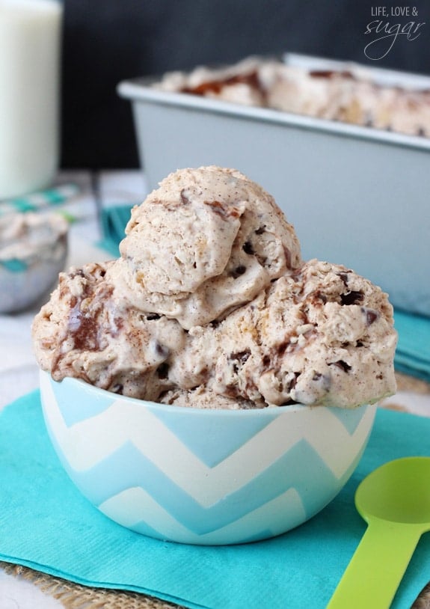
The distance from the camera to the chevron pattern bowl at pixel <202, 462> is 41.8 cm.
